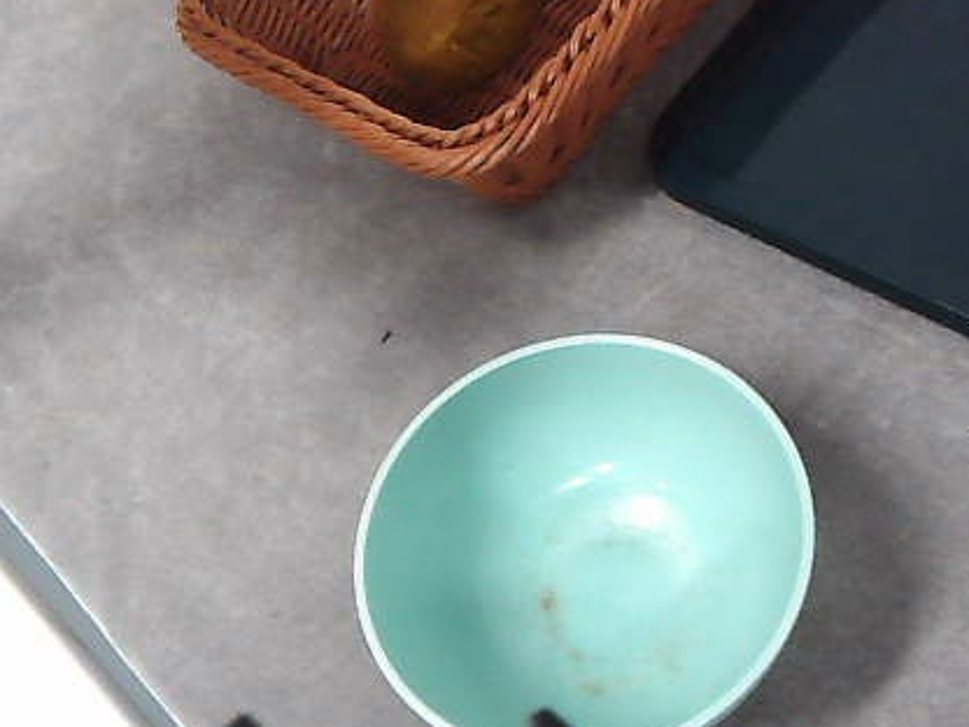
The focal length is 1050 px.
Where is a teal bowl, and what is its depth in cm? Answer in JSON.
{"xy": [585, 544], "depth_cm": 32.8}
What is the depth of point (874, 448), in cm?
30.6
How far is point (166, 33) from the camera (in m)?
0.53
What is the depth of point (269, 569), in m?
0.37
